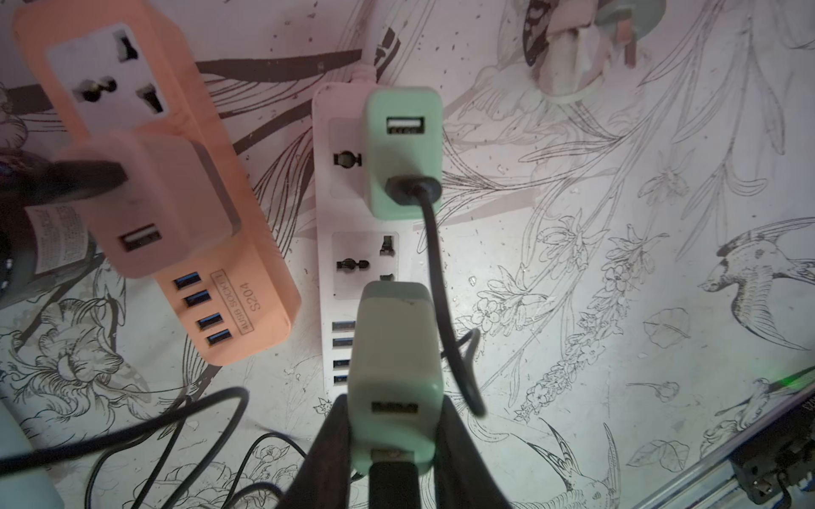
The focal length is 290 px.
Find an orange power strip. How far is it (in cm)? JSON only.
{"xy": [230, 290], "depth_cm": 14.1}
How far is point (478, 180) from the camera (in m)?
0.18
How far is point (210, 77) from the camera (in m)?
0.14
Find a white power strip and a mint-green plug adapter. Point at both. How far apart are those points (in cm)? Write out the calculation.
White power strip: at (358, 237), depth ≈ 14.4 cm
Mint-green plug adapter: at (403, 133), depth ≈ 9.2 cm
Offset across the image ≈ 3.6 cm
Depth offset = 14.4 - 9.2 = 5.2 cm
Total distance = sqrt(offset across the image^2 + depth offset^2) = sqrt(3.6^2 + 5.2^2) = 6.3 cm
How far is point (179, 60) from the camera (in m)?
0.13
